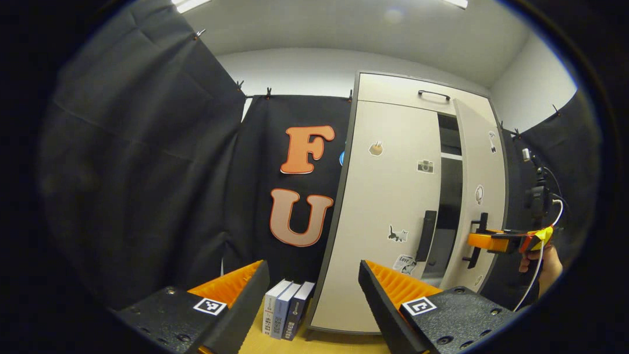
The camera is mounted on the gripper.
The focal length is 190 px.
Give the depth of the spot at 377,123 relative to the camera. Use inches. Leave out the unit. 19.3
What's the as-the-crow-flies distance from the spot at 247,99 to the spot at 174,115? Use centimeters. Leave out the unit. 71.7
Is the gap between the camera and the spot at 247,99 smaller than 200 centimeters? yep
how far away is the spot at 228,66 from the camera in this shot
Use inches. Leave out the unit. 77.4
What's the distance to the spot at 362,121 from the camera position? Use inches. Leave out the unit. 19.7
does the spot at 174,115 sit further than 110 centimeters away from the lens nope
